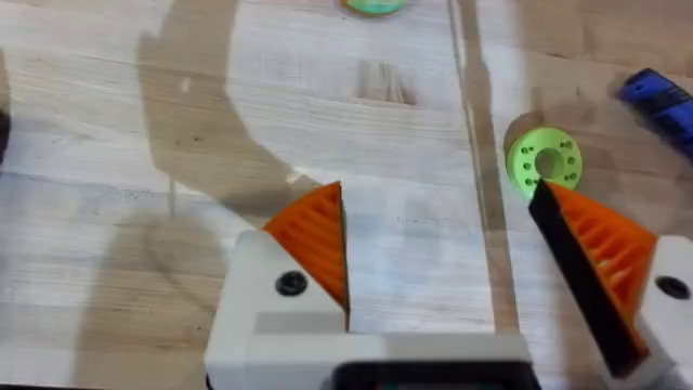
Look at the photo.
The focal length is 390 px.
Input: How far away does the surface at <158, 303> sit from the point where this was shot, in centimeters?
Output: About 43.8 cm.
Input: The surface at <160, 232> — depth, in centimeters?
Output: About 44.0 cm.
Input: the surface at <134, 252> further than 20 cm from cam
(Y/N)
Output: Y
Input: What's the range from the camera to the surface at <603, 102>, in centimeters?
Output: The surface at <603, 102> sits about 50.3 cm away.
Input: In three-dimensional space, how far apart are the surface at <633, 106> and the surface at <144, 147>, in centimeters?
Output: Around 60.3 cm.
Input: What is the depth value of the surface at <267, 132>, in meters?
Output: The camera is 0.456 m from the surface at <267, 132>.
